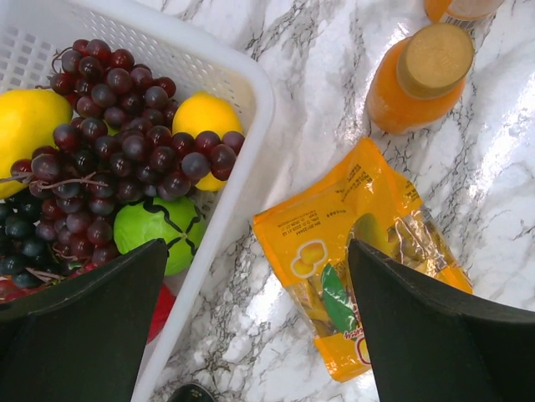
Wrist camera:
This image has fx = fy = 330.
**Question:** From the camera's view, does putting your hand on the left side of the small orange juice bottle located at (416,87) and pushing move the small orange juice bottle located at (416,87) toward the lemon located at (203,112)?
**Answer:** no

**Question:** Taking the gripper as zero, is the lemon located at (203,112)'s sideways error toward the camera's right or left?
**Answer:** left

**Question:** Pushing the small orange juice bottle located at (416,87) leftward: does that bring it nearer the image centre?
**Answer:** yes

